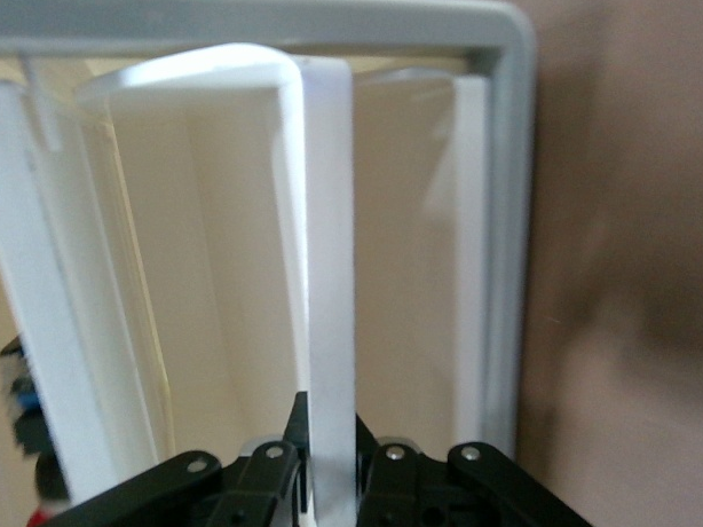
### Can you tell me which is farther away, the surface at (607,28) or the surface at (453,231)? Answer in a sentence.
Given the surface at (607,28) and the surface at (453,231), the farther one from the lens is the surface at (453,231).

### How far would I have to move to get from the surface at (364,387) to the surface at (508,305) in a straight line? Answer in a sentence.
The straight-line distance between the surface at (364,387) and the surface at (508,305) is 14.5 cm.

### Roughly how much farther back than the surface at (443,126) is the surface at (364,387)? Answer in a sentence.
The distance from the camera to the surface at (364,387) exceeds that to the surface at (443,126) by 12.4 cm.

